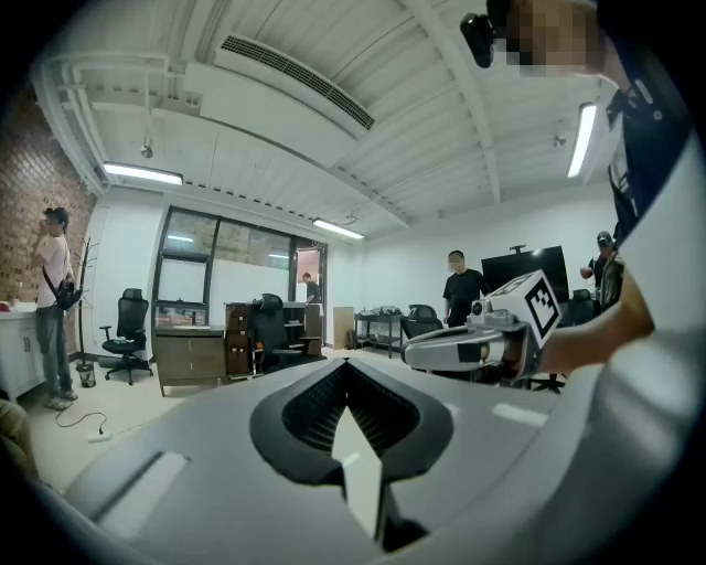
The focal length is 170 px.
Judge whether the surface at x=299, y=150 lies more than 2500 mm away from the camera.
No.

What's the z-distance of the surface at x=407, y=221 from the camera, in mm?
The depth is 3386 mm.

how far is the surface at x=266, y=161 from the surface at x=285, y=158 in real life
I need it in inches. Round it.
I get 11 in.

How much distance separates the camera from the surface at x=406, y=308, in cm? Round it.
Close to 333 cm.

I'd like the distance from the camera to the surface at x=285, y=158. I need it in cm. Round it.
I'd estimate 183 cm.

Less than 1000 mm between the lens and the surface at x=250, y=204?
No.

